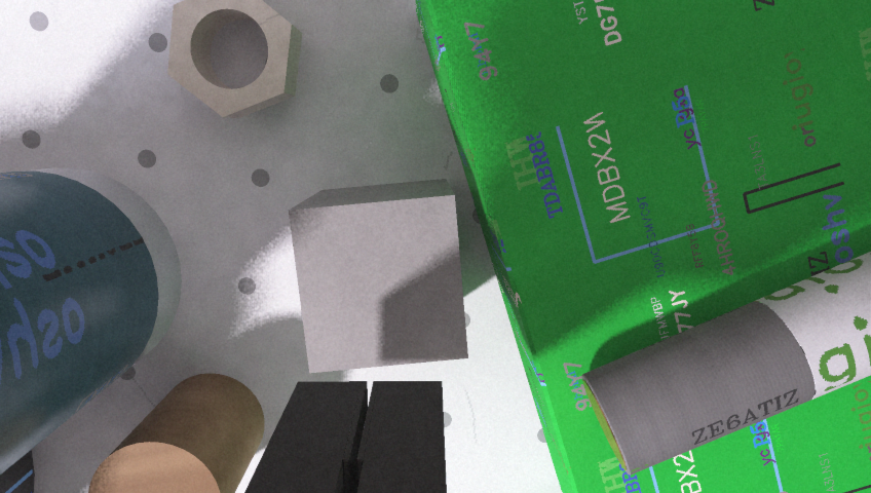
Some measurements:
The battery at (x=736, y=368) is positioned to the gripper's right.
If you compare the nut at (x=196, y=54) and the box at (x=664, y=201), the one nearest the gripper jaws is the box.
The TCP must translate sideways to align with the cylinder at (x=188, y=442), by 41 millimetres left.
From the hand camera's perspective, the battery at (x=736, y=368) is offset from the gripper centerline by 10 millimetres up.
